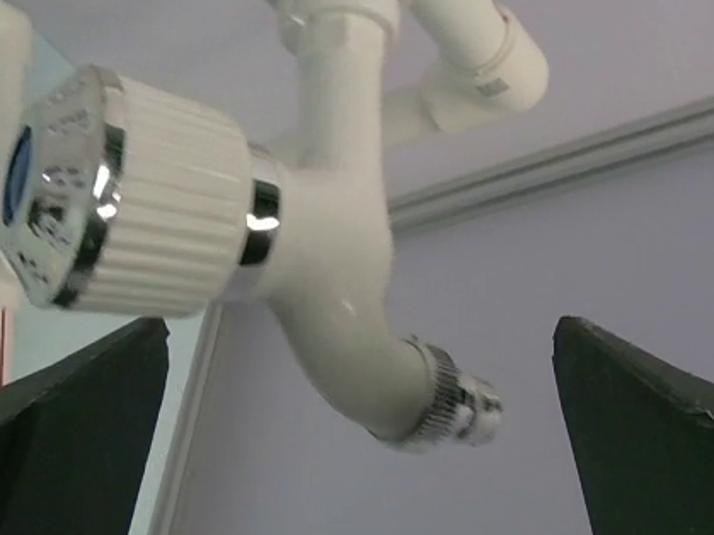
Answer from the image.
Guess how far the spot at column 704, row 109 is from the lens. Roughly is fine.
About 0.53 m
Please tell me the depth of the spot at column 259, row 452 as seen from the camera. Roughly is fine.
About 0.60 m
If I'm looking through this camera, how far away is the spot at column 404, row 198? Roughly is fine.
About 0.66 m
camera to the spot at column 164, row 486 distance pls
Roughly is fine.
About 0.55 m
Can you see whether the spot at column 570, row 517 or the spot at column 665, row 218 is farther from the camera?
The spot at column 665, row 218
